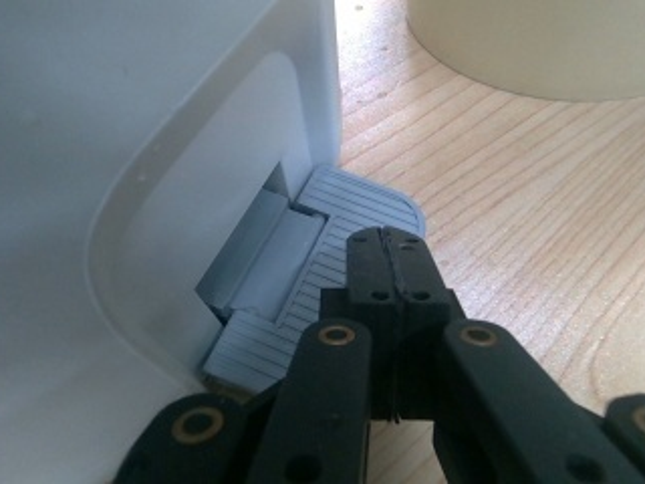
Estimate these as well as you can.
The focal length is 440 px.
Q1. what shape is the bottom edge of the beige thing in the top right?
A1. its bottom edge is curved, like part of a circle.

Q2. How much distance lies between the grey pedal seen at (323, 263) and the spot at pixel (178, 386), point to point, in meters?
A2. 0.051 m.

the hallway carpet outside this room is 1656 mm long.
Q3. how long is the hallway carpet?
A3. the hallway carpet is 1656 mm long.

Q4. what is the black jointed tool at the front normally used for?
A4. it's used for gripping and picking things up.

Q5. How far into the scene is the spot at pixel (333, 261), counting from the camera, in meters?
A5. 0.123 m.

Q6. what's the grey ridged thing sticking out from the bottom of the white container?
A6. a foot pedal

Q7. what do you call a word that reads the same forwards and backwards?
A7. a palindrome

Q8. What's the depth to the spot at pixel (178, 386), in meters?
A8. 0.088 m.

